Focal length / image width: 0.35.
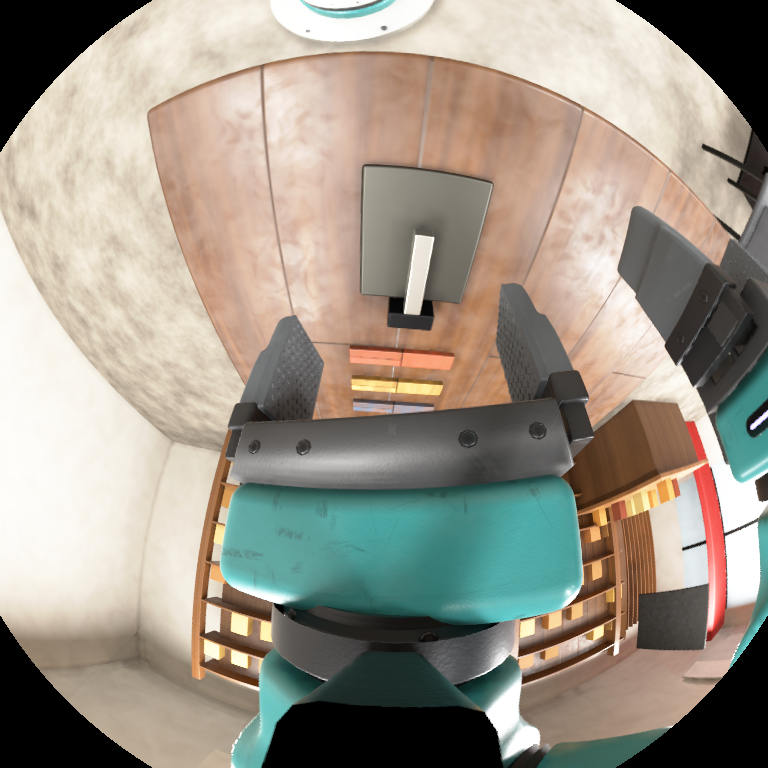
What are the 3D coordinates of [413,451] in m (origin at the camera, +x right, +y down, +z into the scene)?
(0.007, 0.016, 0.063)

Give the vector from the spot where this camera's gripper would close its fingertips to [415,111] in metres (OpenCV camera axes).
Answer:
(0.018, -0.195, 0.011)

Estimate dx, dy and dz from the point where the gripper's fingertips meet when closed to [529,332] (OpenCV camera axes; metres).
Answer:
(0.043, 0.010, -0.044)

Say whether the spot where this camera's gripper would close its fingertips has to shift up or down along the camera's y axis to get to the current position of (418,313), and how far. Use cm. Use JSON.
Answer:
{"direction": "up", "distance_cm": 4.9}

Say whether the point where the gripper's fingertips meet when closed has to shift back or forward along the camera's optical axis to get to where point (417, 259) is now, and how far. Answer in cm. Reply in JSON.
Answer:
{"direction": "forward", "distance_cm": 10.4}

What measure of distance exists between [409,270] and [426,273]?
1.7cm

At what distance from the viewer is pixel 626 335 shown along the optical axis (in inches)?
12.27

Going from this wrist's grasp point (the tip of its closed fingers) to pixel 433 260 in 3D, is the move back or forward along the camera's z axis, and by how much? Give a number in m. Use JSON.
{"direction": "forward", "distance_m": 0.128}

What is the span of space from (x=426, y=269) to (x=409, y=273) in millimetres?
17

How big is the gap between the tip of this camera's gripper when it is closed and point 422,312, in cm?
17.4

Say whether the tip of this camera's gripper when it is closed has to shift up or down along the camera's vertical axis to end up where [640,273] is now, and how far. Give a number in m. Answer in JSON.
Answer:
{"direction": "up", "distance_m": 0.021}

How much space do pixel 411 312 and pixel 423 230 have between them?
0.092 meters

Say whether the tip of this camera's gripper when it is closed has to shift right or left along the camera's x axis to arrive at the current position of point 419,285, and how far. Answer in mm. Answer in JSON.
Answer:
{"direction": "right", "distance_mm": 27}

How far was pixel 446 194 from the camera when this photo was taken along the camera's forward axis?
0.197 meters

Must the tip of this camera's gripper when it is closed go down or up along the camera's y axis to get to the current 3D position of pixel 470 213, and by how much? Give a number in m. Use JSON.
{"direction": "up", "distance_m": 0.132}

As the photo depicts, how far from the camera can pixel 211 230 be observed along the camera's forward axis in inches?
8.90

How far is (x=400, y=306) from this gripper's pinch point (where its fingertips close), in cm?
17.6

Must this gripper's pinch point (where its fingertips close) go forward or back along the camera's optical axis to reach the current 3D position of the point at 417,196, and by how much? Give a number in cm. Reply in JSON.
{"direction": "forward", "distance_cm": 7.3}

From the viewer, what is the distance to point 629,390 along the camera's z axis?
1.413 ft

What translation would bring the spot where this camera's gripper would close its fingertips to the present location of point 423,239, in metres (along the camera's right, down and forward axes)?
(0.027, -0.100, 0.086)
